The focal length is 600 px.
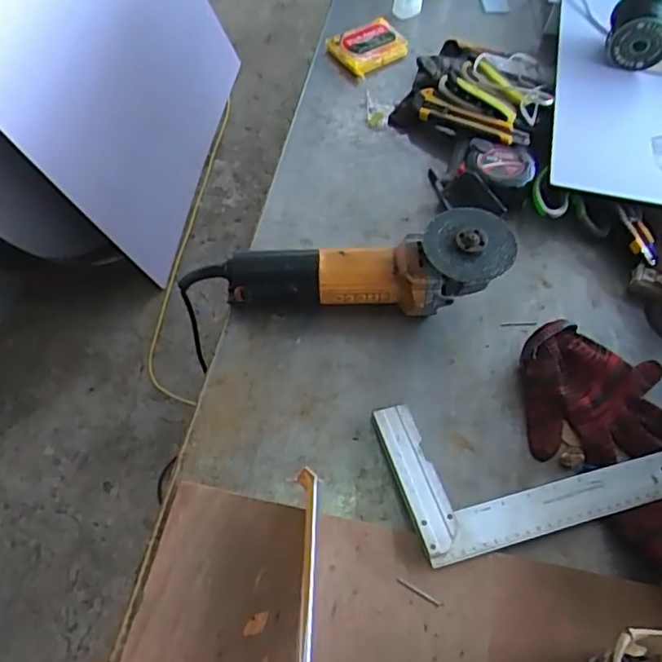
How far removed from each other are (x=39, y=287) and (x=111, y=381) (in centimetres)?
26.0

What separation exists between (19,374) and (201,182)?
704mm

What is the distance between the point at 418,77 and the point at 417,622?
659 mm

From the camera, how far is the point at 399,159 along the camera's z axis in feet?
2.50

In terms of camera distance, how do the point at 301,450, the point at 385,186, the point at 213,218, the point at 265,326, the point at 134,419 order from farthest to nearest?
the point at 213,218
the point at 134,419
the point at 385,186
the point at 265,326
the point at 301,450

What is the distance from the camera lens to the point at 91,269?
1375 millimetres

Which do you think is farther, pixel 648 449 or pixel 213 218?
pixel 213 218

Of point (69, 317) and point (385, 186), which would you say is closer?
point (385, 186)

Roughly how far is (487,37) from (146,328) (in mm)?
969

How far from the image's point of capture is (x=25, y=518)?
4.054ft

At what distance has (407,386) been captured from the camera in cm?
60.3

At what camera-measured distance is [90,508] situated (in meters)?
1.25

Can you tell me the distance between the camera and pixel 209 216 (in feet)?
5.45

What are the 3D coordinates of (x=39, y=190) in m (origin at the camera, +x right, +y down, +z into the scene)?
(-0.592, -0.285, 1.223)

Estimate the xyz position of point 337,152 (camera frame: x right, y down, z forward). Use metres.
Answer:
(0.009, -0.225, 0.761)

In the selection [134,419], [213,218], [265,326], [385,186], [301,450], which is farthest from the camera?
[213,218]

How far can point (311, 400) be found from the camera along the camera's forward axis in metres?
0.59

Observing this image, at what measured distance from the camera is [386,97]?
801 mm

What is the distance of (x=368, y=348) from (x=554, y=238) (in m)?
0.27

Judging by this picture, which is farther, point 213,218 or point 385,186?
point 213,218

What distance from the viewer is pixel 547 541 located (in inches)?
20.97

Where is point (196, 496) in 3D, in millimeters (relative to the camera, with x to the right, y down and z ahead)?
(-115, 142, 515)

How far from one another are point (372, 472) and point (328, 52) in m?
0.60
